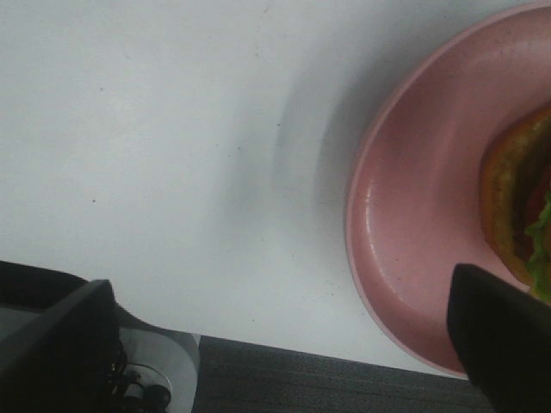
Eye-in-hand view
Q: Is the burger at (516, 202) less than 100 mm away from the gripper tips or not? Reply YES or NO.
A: NO.
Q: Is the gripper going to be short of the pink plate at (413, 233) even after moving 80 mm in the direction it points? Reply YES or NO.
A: YES.
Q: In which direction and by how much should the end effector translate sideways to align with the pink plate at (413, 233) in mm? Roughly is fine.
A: 81 mm to the right.
